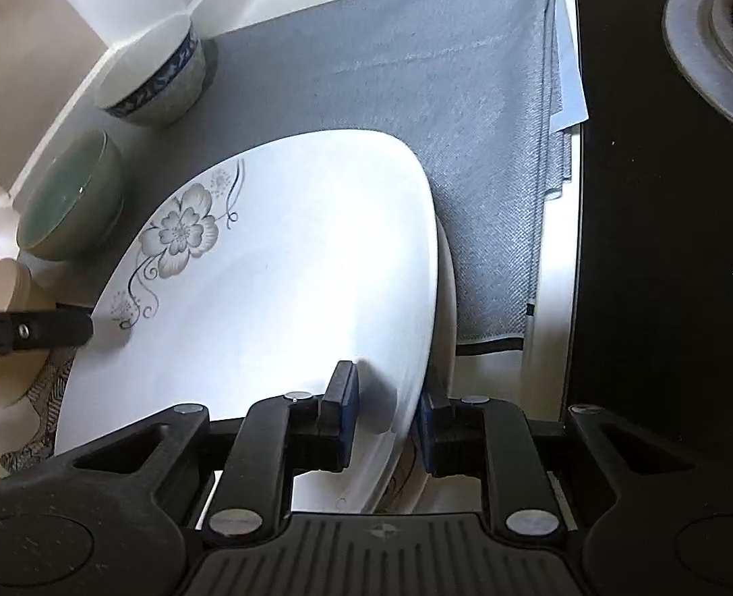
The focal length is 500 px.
Measure the straight-line distance from the surface at column 307, row 114 to the surface at column 643, row 54. In cm, please. Roughly is fine. Leave out the unit. 21
Estimate the true distance between the surface at column 164, row 162 and the floral plate at column 269, row 291. In cm, please. Roughly is fine. Leave out the unit. 24
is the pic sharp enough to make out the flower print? yes, clear enough
Looking at this photo, what's the depth of the surface at column 643, row 54? In cm, please. Roughly is fine. Leave out the unit. 22
Depth estimate for the floral plate at column 269, row 291, please. In cm, please. Roughly is fine. Leave out the unit. 21
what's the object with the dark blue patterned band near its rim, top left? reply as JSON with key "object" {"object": "bowl"}
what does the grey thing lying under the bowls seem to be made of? woven fabric
